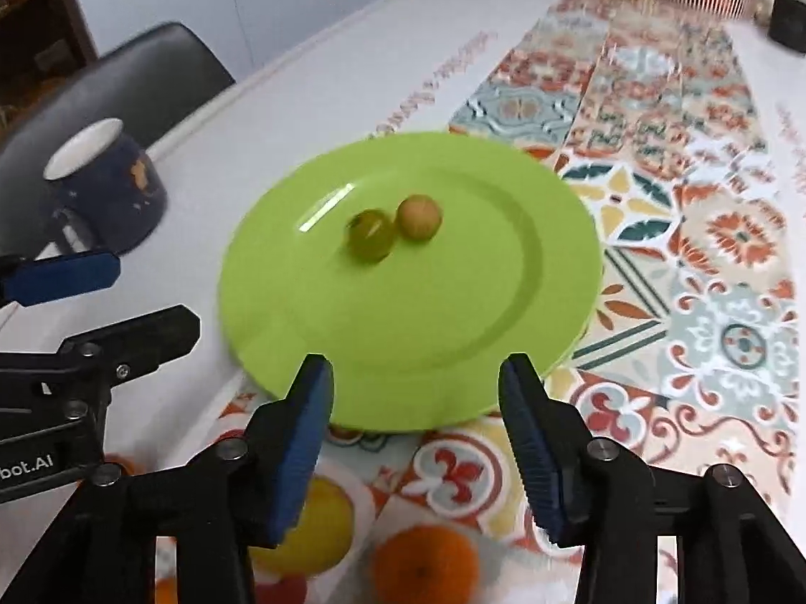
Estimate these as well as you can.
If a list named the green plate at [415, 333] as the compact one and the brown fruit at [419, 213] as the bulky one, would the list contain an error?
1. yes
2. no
1
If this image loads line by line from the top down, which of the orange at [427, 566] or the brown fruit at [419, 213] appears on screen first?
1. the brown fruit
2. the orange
1
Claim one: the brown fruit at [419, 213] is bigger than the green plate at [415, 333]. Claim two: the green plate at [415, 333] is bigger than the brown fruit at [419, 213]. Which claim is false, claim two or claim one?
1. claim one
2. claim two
1
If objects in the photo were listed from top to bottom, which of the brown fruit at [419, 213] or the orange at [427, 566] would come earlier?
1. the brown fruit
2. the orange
1
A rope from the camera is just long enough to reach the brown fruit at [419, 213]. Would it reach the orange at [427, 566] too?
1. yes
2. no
1
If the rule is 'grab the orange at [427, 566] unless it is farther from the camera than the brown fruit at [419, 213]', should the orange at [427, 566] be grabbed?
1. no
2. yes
2
